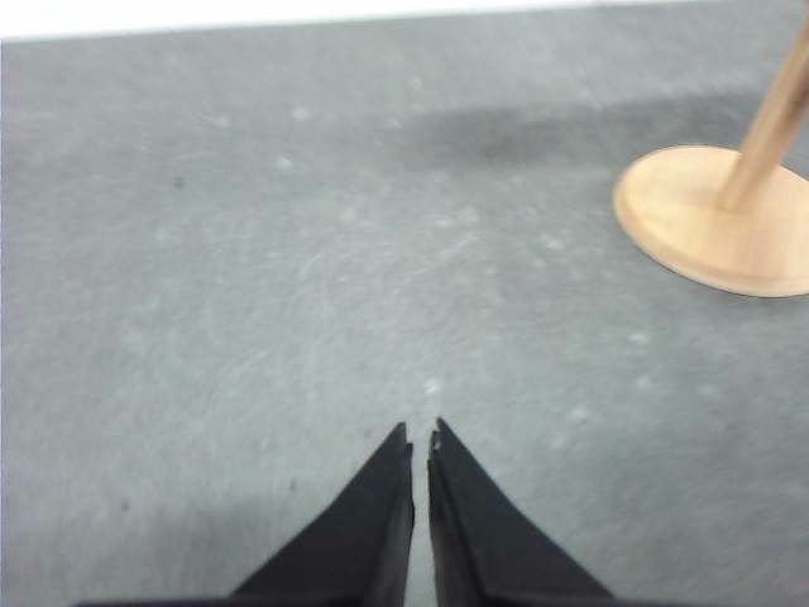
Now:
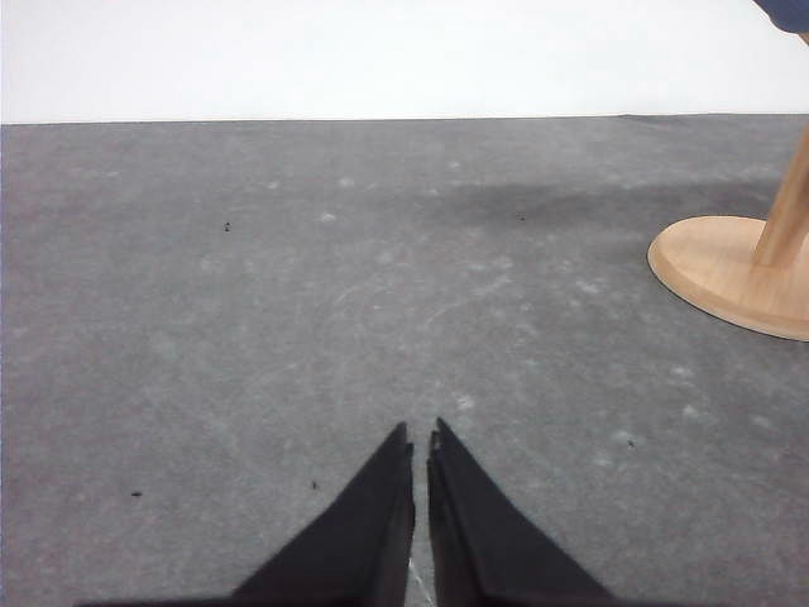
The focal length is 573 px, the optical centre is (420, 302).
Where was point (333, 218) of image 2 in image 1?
[290, 164]
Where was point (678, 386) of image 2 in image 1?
[633, 355]
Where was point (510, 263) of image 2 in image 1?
[476, 216]
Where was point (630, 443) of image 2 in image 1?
[585, 421]
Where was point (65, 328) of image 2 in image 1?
[27, 321]
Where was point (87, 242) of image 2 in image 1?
[33, 210]
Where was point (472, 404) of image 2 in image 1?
[438, 388]
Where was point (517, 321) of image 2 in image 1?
[482, 288]
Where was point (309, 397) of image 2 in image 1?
[281, 390]
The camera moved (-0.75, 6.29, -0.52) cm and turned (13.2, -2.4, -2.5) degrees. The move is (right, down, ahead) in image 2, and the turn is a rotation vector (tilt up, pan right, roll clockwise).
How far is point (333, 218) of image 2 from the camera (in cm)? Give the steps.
In image 1: (290, 164)
Lens distortion: small
Without the rotation = (290, 164) rotated by (-13.2, 2.4, 2.5) degrees = (322, 294)
Parallax in y = 294 - 218 = 76 px
Pixels from centre = 294 - 302 = -8 px
Depth = (focal length * move down - pixels from centre * move ahead) / parallax = (573 * 6.29 - (-8) * (-0.52)) / 76 = (3604.17 - 4.16) / 76 = 3600.01 / 76 = 47.4 cm
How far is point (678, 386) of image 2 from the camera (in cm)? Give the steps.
In image 1: (633, 355)
Lens distortion: small
Without the rotation = (633, 355) rotated by (-13.2, 2.4, 2.5) degrees = (667, 506)
Parallax in y = 506 - 386 = 120 px
Pixels from centre = 506 - 302 = 204 px
Depth = (focal length * move down - pixels from centre * move ahead) / parallax = (573 * 6.29 - 204 * (-0.52)) / 120 = (3604.17 - (-106.08)) / 120 = 3710.25 / 120 = 30.9 cm
